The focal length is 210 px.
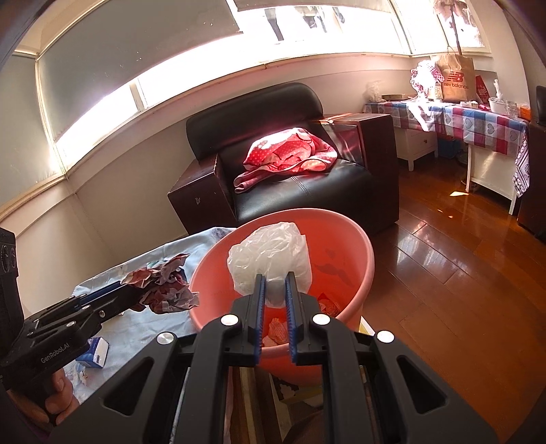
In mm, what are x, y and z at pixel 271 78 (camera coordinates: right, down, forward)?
(-16, -941, 1114)

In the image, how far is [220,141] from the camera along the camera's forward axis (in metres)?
1.076

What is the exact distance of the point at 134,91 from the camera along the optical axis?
0.944m

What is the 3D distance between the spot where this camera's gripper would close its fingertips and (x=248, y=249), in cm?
3.1

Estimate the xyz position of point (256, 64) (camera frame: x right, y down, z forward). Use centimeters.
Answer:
(-11.2, -103.1, 105.6)

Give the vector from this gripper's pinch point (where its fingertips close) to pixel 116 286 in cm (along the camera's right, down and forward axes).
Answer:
(-14.5, 1.9, 1.7)

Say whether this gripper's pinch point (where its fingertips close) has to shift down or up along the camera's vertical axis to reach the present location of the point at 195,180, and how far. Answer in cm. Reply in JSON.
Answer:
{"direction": "up", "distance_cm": 18.3}

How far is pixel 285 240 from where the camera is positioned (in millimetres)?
131

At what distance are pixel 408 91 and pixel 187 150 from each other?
6.633 feet

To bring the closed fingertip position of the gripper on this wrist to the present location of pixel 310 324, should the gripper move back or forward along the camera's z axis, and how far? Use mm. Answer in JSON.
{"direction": "back", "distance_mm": 55}

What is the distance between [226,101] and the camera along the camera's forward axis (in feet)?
3.590

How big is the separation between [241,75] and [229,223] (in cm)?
98.2

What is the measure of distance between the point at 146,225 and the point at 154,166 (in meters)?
0.448

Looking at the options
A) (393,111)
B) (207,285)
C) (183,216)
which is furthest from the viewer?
(393,111)

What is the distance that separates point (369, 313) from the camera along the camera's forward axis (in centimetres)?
63.3

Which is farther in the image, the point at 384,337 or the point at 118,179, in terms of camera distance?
the point at 118,179

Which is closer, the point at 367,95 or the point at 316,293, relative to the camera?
the point at 316,293

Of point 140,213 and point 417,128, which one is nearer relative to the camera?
point 417,128

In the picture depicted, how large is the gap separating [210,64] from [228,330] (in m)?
1.527

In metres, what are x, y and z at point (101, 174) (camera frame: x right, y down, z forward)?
(-1.188, -0.353, 1.050)

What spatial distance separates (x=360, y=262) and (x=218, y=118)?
111.9 centimetres

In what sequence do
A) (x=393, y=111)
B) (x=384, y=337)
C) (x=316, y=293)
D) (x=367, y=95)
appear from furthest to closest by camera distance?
(x=367, y=95), (x=393, y=111), (x=316, y=293), (x=384, y=337)

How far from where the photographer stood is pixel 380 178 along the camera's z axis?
0.783 meters

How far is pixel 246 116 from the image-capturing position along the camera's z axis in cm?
106.4

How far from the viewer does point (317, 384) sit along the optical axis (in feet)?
0.906

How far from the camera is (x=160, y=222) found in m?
1.361

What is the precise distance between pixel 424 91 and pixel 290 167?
1.221 metres
